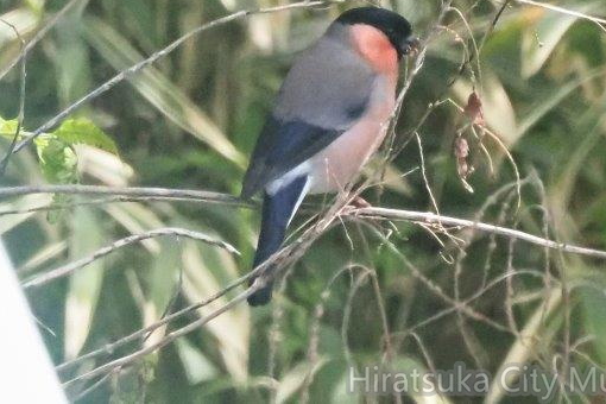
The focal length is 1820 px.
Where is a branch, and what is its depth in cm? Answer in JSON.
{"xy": [316, 5], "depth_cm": 76.2}
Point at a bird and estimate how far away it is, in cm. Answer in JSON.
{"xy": [326, 119], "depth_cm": 98.0}
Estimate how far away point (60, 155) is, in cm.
73.8
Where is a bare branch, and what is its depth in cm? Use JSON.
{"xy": [119, 246], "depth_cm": 73.8}
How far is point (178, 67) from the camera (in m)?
1.029
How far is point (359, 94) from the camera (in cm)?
100.1
